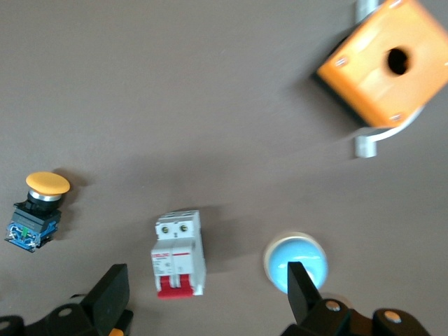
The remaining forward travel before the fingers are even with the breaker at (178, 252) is 72mm.
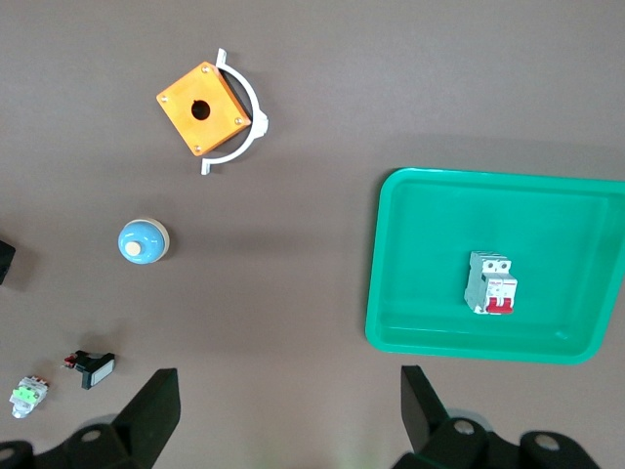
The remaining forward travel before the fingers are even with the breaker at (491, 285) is 301mm.
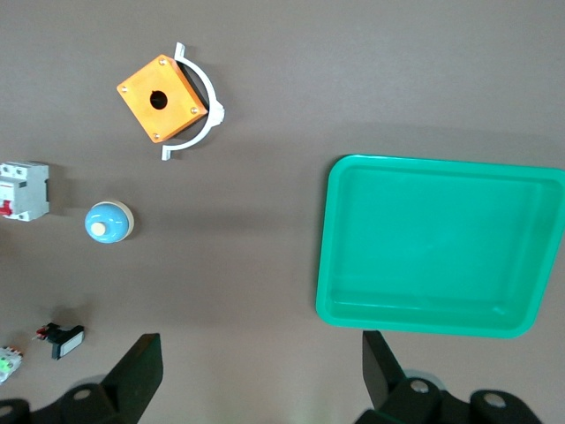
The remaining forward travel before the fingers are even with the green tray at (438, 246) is 346mm.
